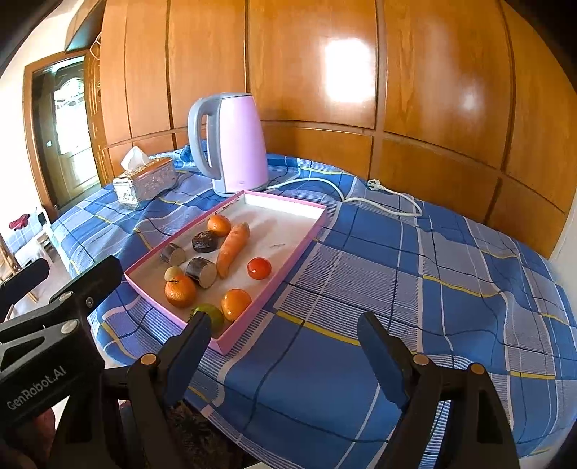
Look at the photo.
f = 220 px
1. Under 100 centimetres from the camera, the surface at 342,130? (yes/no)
Yes
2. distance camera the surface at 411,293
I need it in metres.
Along the camera's viewing axis, the surface at 411,293 is 0.269 metres out.
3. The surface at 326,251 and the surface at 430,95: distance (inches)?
In the real scene, the surface at 326,251 and the surface at 430,95 are separated by 18.9 inches, point to point.
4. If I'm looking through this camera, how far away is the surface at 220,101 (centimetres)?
The distance from the camera to the surface at 220,101 is 36.7 centimetres.
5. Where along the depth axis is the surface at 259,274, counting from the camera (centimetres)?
Looking through the camera, the surface at 259,274 is about 27.1 centimetres away.
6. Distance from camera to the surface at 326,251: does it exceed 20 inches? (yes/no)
No
